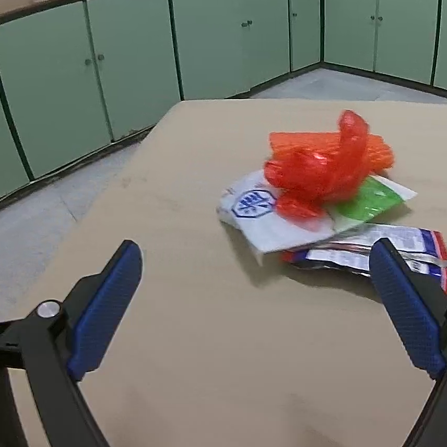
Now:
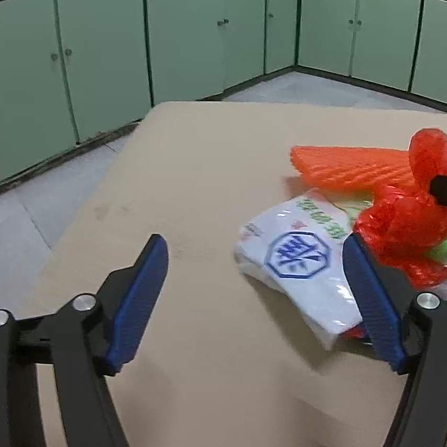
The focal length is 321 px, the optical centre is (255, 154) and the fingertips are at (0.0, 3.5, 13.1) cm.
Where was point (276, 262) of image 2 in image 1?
[237, 208]
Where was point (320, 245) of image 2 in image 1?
[271, 198]
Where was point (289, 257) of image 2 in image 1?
[247, 205]
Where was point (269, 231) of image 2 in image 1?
[239, 190]
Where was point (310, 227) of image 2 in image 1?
[267, 187]
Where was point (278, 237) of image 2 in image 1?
[243, 193]
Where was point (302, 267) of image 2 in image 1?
[253, 211]
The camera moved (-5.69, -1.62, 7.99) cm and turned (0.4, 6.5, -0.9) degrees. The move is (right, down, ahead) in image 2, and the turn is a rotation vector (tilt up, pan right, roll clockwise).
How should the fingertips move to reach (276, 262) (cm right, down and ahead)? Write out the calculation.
In image 1: (237, 208)
Lens distortion: small
Corrected for the turn = (237, 208) rotated by (-0.4, -6.5, 0.9) degrees = (199, 210)
Disparity in x = 199 - 276 = -77 px
Pixels from centre = 199 - 255 = -56 px
Depth = (focal length · move right - pixels from centre · move ahead) / disparity = (321 · (-5.69) - (-56) · 7.99) / (-77) = (-1826.49 - (-447.44)) / (-77) = -1379.05 / (-77) = 17.9 cm
Right of the camera ≈ 1.2 cm
Down from the camera ≈ 6.3 cm
Offset = (right, down, depth) - fingertips = (1.2, 6.3, 17.9) - (0.0, 3.5, 13.1) = (1.2, 2.8, 4.8) cm
Between the fingers? no
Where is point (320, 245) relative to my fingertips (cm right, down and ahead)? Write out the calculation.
In image 1: (271, 198)
Lens distortion: small
Corrected for the turn = (271, 198) rotated by (-0.4, -6.5, 0.9) degrees = (234, 200)
Disparity in x = 234 - 320 = -86 px
Pixels from centre = 234 - 255 = -21 px
Depth = (focal length · move right - pixels from centre · move ahead) / disparity = (321 · (-5.69) - (-21) · 7.99) / (-86) = (-1826.49 - (-167.79)) / (-86) = -1658.7 / (-86) = 19.3 cm
Right of the camera ≈ 4.1 cm
Down from the camera ≈ 5.7 cm
Offset = (right, down, depth) - fingertips = (4.1, 5.7, 19.3) - (0.0, 3.5, 13.1) = (4.1, 2.2, 6.2) cm
Between the fingers? no
